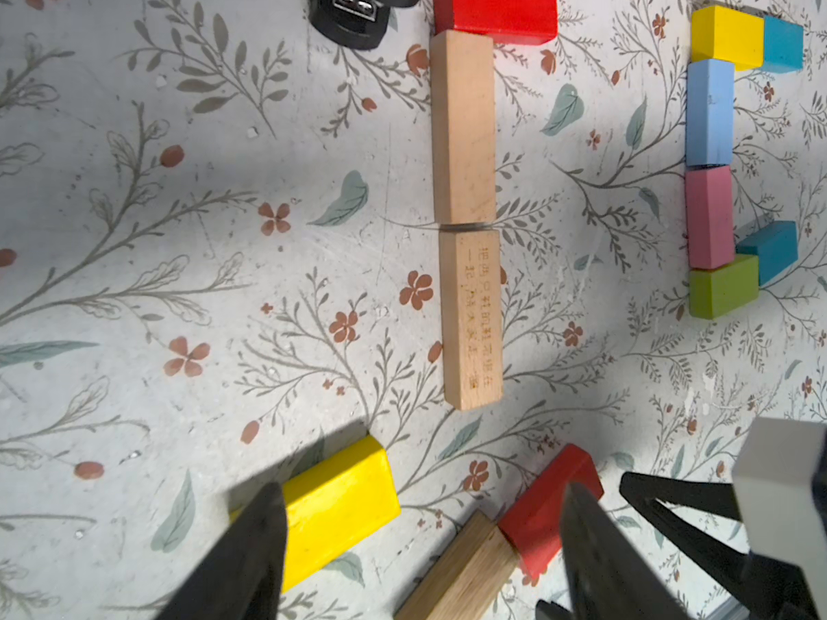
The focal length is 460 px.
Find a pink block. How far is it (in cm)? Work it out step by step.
Position in the image: (707, 182)
Opposite edges: (708, 168), (712, 268)
Apparent size = √((712 − 708)² + (268 − 168)²) = 100 px
Physical size ≈ 6.0 cm
Depth = focal length × physical size ÷ apparent size = 460 × 6.0 ÷ 100 = 27.6 cm
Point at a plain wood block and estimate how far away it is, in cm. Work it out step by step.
Position in the image: (460, 53)
Opposite edges: (432, 128), (495, 126)
Apparent size = √((495 − 432)² + (128 − 126)²) = 63 px
Physical size ≈ 2.8 cm
Depth = focal length × physical size ÷ apparent size = 460 × 2.8 ÷ 63 = 20.4 cm
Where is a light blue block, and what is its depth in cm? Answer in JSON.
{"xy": [707, 73], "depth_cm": 28.3}
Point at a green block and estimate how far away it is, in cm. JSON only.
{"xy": [725, 288], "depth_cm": 30.6}
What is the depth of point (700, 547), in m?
0.21
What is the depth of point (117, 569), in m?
0.15
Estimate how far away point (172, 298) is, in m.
0.16
